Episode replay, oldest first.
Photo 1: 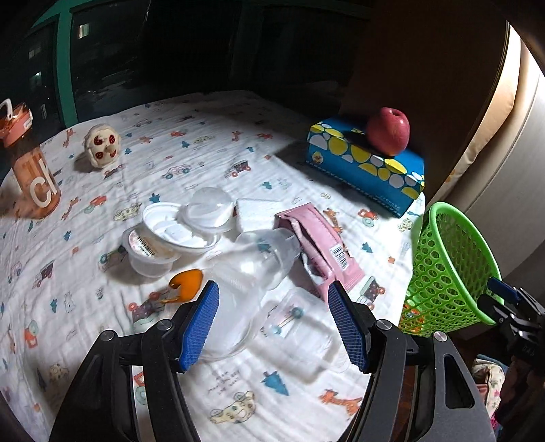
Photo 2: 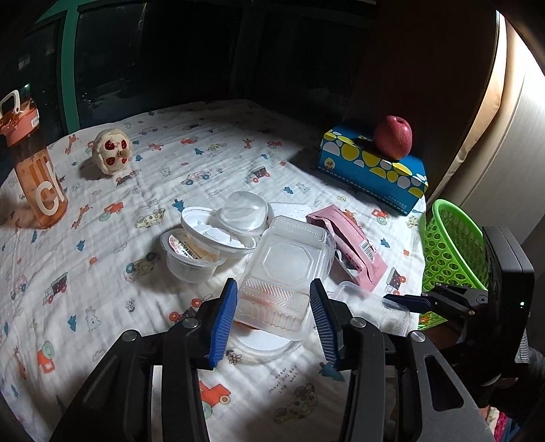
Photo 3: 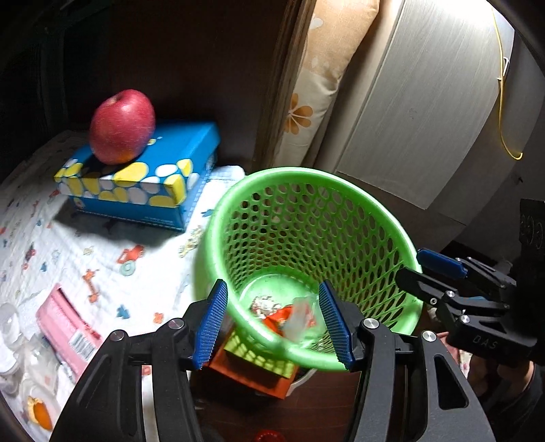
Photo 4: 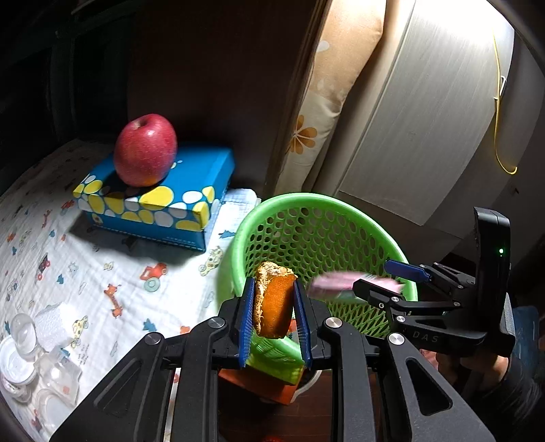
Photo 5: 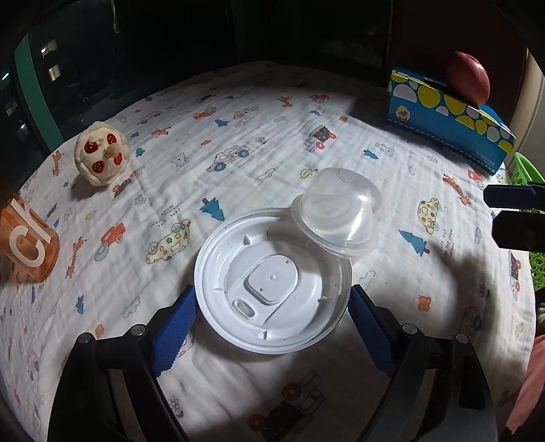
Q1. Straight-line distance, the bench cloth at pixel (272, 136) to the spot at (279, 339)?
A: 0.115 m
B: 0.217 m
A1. B

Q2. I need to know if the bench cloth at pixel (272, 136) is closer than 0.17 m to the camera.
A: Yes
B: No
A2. B

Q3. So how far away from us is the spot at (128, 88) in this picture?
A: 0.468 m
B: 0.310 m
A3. B

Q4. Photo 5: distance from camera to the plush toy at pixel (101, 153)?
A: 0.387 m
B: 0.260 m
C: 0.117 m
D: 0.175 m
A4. D

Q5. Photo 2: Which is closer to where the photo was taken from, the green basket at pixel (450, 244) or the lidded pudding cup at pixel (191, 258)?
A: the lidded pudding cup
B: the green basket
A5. A

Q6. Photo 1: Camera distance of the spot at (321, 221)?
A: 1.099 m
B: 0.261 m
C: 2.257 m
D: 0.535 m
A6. B

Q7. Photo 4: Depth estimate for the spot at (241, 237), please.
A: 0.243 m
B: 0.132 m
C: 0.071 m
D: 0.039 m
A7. A

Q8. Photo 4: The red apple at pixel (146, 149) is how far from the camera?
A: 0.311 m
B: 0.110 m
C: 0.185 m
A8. C

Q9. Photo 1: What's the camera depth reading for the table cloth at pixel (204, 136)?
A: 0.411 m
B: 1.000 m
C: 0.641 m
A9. A

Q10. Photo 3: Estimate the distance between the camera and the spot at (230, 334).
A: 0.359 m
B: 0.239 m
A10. A

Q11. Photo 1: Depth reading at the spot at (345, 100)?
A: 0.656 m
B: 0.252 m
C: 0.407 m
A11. C

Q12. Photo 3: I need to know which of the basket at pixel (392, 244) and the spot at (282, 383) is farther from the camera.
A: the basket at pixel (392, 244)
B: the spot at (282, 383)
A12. B

